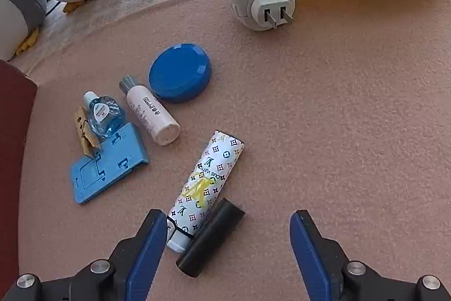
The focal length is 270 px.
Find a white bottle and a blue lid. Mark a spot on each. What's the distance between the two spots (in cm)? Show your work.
White bottle: pixel (150, 112), depth ≈ 18.2 cm
Blue lid: pixel (179, 74), depth ≈ 19.5 cm
Offset across the image ≈ 3.5 cm
Depth offset = 19.5 − 18.2 = 1.3 cm
Straight-line distance = √(offset across the image² + depth offset²) = √(3.5² + 1.3²) = 3.7 cm
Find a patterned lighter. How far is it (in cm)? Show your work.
Position in the image: (215, 165)
Opposite edges: (168, 246), (232, 136)
Size in pixels = √((232 − 168)² + (246 − 136)²) = 127 px
Real size ≈ 8.1 cm
Distance = focal length × real size ÷ size in pixels = 270 × 8.1 ÷ 127 = 17.2 cm
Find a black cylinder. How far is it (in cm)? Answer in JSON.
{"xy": [222, 219], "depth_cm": 15.1}
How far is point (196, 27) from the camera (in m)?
0.224
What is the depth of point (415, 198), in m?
0.135
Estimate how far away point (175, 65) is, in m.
0.199
